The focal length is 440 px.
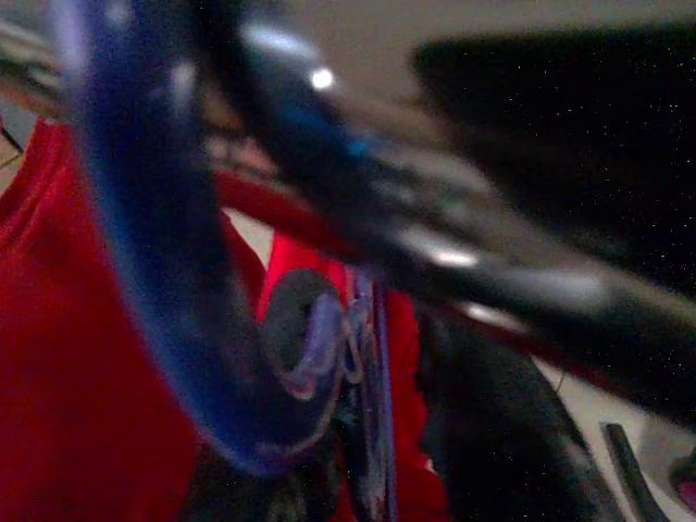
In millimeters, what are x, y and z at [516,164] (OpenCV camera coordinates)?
(14, -8, 37)

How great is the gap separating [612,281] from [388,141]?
1.13 inches

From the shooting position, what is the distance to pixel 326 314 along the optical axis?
0.245 ft

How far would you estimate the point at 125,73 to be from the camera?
38mm

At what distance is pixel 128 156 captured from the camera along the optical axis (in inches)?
3.06

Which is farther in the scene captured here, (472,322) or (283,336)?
(283,336)

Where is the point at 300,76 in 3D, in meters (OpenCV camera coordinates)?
(-0.005, -0.017, 0.043)

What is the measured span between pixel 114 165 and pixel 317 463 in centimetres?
6.0

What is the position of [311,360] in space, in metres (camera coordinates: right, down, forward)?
(-0.005, 0.016, 0.066)

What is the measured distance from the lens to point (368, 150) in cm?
4.3

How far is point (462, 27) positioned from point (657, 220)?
0.093 feet

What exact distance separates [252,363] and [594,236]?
0.132 feet

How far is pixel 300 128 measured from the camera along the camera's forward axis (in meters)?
0.04

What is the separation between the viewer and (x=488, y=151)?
3.8cm

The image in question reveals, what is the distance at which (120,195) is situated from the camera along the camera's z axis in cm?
7.8

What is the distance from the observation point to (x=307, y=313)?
0.07m

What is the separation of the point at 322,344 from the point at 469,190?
3.9 centimetres

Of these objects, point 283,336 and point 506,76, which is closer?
point 506,76

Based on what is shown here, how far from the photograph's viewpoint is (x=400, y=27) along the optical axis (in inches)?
1.52

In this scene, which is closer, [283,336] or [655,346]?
[655,346]
